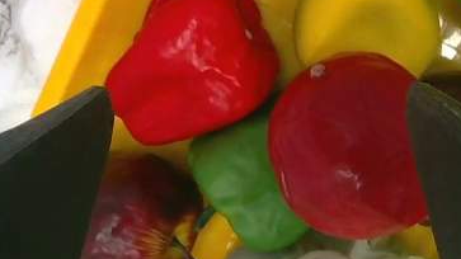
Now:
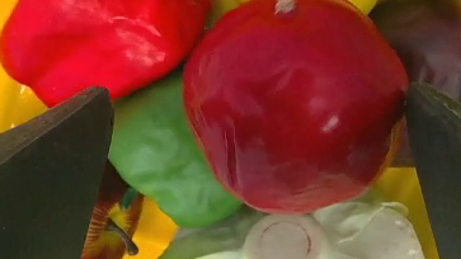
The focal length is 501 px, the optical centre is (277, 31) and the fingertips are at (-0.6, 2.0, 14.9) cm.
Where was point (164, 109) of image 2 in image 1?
[250, 143]
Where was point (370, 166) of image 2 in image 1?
[401, 207]
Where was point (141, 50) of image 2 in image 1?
[221, 97]
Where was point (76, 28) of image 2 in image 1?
[174, 73]
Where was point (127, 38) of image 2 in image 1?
[212, 86]
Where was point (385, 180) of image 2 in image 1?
[413, 236]
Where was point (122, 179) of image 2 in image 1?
[204, 201]
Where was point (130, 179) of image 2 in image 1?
[213, 201]
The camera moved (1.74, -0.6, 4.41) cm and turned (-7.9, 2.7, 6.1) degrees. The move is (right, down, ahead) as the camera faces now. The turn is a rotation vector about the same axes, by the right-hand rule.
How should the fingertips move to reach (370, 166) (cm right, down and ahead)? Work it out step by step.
Match in image 1: (401, 207)
Lens distortion: small
Corrected for the turn = (401, 207) rotated by (7.9, -2.7, -6.1) degrees = (386, 119)
Shift in y = 119 - 166 = -47 px
Pixels from centre = 119 - 31 = 88 px
Depth = (focal length * move down - pixels from centre * move ahead) / shift = (501 * (-0.6) - 88 * 4.41) / (-47) = (-300.6 - 388.08) / (-47) = -688.68 / (-47) = 14.7 cm
Right of the camera = (x - centre x) * depth / focal length = (370 - 277) * 14.7 / 501 = 2.7 cm
Down from the camera = (y - centre y) * depth / focal length = (166 - 31) * 14.7 / 501 = 4.0 cm
From the fingertips = (right, down, depth) - fingertips = (2.7, 4.0, 14.7) - (-0.6, 2.0, 14.9) = (3.3, 2.0, -0.2) cm
Between the fingers? maybe
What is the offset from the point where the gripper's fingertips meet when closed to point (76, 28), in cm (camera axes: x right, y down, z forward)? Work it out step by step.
Match in image 1: (174, 73)
Lens distortion: small
Corrected for the turn = (174, 73) rotated by (7.9, -2.7, -6.1) degrees = (151, 16)
Shift in x = 151 - 76 = 75 px
Pixels from centre = 151 - 277 = -126 px
Depth = (focal length * move right - pixels from centre * move ahead) / shift = (501 * 1.74 - (-126) * 4.41) / 75 = (871.74 - (-555.66)) / 75 = 1427.4 / 75 = 19.0 cm
Right of the camera = (x - centre x) * depth / focal length = (76 - 277) * 19.0 / 501 = -7.6 cm
Down from the camera = (y - centre y) * depth / focal length = (28 - 31) * 19.0 / 501 = -0.1 cm
From the fingertips = (right, down, depth) - fingertips = (-7.6, -0.1, 19.0) - (-0.6, 2.0, 14.9) = (-7.0, -2.1, 4.1) cm
Between the fingers? no
